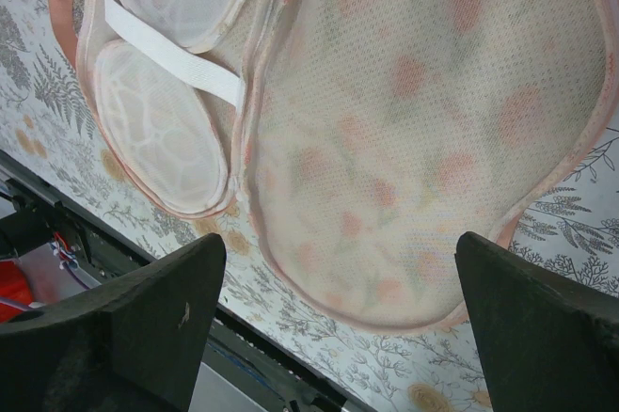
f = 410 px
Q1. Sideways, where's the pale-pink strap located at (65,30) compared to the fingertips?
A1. 23.5 cm left

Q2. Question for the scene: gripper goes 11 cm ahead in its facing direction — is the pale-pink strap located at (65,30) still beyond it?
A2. Yes

